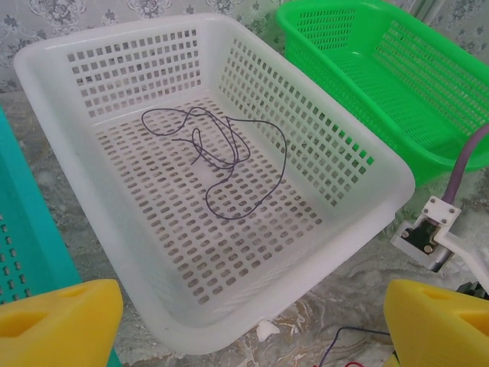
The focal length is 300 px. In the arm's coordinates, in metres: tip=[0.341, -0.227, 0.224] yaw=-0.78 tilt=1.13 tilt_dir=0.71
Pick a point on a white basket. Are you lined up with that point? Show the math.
White basket: pixel (114, 46)
Going straight down, the gripper lands at: (223, 354)
Offset right in the image: about -0.148 m
Offset up in the image: about 0.318 m
Image right, in the arm's axes = (cos(yaw), sin(yaw)) = (cos(-0.78), sin(-0.78)) = (0.711, -0.703)
Image up, in the arm's axes = (-sin(yaw), cos(yaw)) = (0.703, 0.711)
Move = offset right * image right + offset up * image up = -0.148 * (0.711, -0.703) + 0.318 * (0.703, 0.711) = (0.118, 0.330) m
Target = tip + move = (0.341, -0.227) + (0.118, 0.330) = (0.459, 0.103) m
Distance to move = sqrt(0.118^2 + 0.330^2) = 0.350 m
Lined up (within 0.02 m)? 0.350 >= 0.02, so no
